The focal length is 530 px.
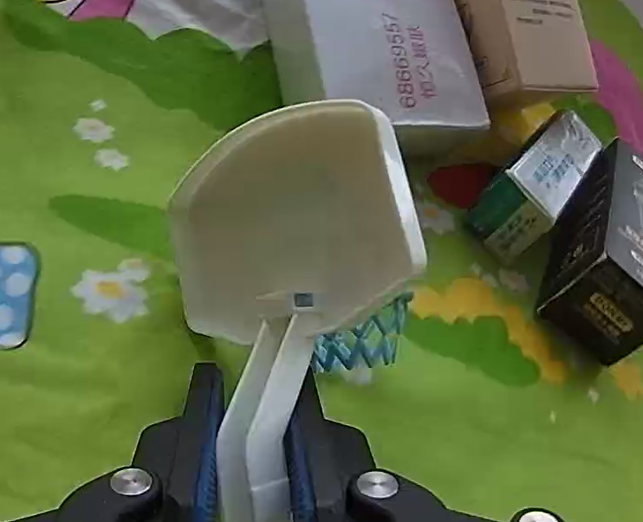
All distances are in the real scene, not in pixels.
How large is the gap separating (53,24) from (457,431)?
18.9 cm

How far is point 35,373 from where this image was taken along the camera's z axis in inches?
4.54

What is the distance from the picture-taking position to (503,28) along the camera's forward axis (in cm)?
17.6

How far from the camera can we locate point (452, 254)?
0.611ft

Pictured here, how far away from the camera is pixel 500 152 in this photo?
0.715ft

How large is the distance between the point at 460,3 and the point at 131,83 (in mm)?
129

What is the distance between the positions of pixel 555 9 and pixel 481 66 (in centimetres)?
4.3

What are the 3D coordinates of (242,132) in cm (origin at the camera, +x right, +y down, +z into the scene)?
(-1.7, -2.7, 11.1)

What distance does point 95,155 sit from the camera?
15.7 cm

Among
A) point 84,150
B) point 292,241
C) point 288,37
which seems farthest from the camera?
point 288,37

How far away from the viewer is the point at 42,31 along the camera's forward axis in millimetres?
157

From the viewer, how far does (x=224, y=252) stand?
11.6 cm

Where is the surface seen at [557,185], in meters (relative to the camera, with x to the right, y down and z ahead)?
(0.085, -0.026, 0.177)

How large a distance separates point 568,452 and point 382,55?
0.472 feet

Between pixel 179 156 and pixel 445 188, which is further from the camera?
pixel 445 188

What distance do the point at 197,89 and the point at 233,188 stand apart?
0.086 metres

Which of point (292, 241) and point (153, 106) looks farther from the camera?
point (153, 106)

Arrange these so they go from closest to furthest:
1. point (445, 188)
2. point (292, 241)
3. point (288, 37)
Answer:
1. point (292, 241)
2. point (288, 37)
3. point (445, 188)

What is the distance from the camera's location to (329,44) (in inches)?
6.41

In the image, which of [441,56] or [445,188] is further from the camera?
[445,188]

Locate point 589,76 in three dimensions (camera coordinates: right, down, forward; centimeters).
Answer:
(11.2, -7.3, 19.0)

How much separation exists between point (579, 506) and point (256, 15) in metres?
0.211

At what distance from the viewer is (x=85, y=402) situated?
0.381ft
